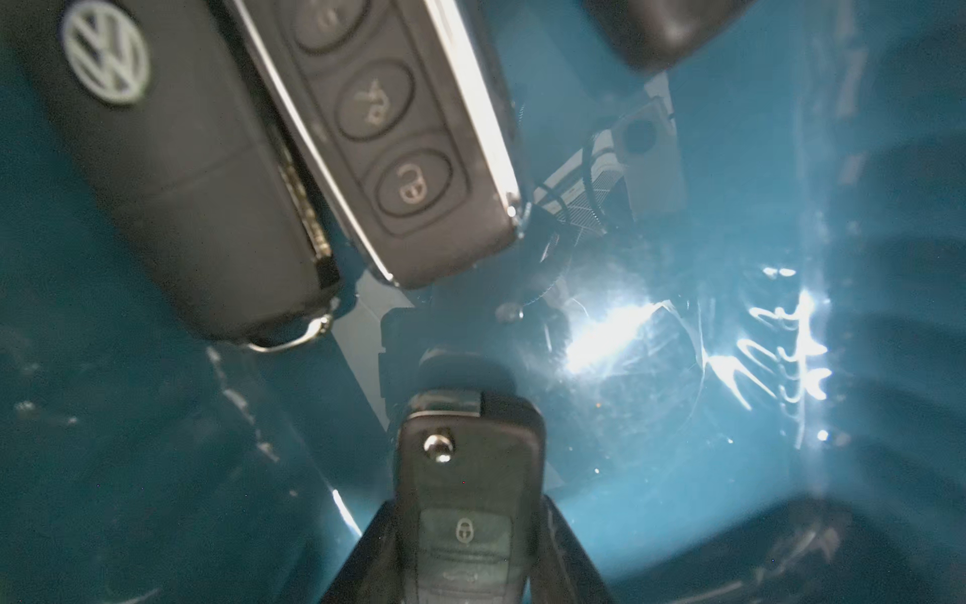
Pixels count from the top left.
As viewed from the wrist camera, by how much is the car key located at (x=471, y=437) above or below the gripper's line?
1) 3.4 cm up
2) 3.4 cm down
1
